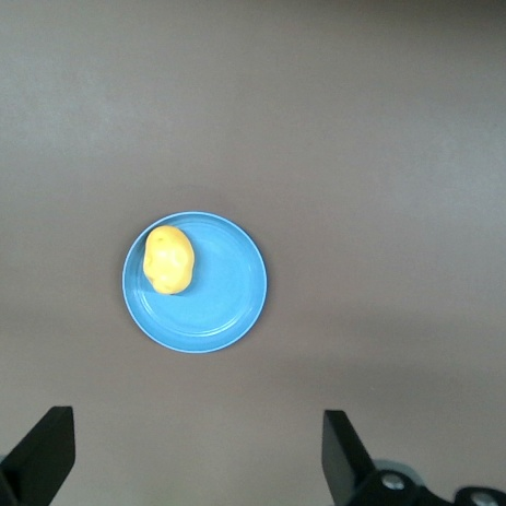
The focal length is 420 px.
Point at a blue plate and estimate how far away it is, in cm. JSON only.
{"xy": [207, 317], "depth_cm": 61.3}
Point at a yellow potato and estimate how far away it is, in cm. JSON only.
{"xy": [167, 265], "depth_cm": 55.2}
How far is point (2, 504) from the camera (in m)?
0.10
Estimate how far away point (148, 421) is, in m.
0.65
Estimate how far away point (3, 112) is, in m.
0.57
